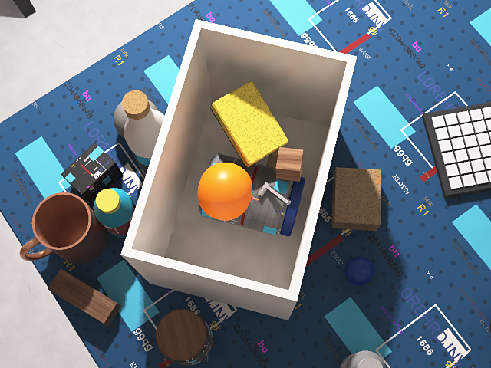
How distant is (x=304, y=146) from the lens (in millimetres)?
1036

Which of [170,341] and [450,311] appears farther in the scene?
[450,311]

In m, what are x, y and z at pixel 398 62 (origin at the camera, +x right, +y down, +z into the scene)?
(0.234, -0.186, 1.075)

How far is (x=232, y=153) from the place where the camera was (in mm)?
1035

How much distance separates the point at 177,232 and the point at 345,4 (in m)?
0.445

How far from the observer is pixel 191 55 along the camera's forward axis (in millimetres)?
842

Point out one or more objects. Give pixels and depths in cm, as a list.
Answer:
- jar (184, 336): 85.7 cm
- mug (65, 229): 100.6 cm

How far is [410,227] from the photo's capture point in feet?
3.291

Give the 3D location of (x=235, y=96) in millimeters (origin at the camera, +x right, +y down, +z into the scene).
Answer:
(-13, -111, 892)

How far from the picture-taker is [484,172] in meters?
1.007

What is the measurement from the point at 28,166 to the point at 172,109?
0.324 m

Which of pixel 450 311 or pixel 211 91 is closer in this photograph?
pixel 450 311

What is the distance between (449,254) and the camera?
99.1 centimetres

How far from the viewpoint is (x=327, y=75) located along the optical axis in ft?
2.901

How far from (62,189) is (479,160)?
1.985ft

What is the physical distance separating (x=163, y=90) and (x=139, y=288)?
0.988 feet

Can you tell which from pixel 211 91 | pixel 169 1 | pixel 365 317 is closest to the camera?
pixel 365 317

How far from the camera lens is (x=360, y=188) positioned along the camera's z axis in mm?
979
